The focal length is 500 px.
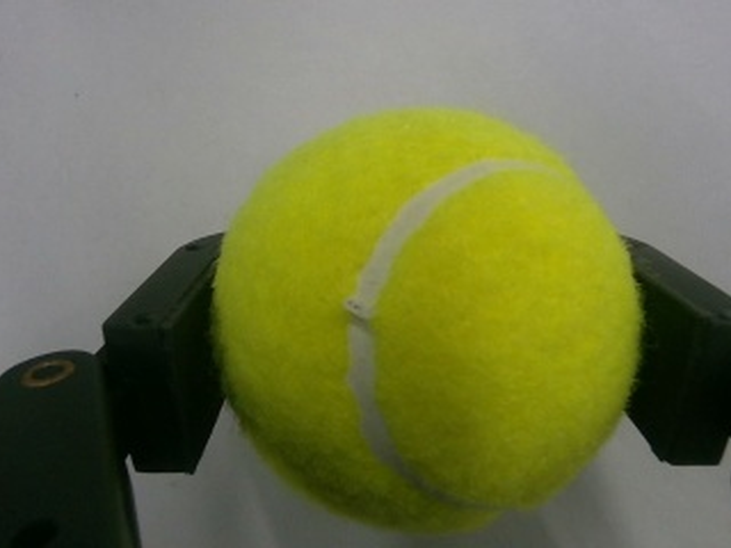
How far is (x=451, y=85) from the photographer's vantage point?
142mm

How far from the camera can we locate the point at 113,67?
0.496ft

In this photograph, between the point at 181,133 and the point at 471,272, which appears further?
the point at 181,133

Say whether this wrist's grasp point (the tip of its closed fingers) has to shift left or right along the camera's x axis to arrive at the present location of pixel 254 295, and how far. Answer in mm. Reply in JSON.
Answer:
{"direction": "left", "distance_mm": 26}

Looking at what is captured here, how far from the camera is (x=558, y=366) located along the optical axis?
6.3cm

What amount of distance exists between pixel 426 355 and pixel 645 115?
0.117m

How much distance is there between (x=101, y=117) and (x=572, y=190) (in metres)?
0.135

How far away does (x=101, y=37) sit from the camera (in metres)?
0.155

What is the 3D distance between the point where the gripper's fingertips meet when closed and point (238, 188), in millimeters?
60

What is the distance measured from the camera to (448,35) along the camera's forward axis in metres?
0.147

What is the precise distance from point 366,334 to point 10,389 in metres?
0.048

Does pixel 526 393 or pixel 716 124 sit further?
pixel 716 124

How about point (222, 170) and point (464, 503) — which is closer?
point (464, 503)

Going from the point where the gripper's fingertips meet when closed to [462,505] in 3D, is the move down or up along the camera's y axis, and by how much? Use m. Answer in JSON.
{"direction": "down", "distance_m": 0.025}

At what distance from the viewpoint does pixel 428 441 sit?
0.205 feet

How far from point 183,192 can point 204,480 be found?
0.075 meters

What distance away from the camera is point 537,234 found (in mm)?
65

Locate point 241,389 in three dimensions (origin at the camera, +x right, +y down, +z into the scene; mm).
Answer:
(-18, 17, 73)

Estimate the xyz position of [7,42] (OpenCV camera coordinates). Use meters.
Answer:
(-0.112, -0.073, 0.157)

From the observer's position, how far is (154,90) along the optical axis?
0.485 feet

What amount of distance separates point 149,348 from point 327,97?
0.321 feet

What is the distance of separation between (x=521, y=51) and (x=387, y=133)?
0.095 meters

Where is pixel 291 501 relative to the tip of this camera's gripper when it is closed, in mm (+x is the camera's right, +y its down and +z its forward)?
(-28, 45, 1)

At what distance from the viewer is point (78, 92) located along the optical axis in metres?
0.149

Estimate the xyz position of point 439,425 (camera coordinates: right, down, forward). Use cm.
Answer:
(0.9, 1.9, 6.2)
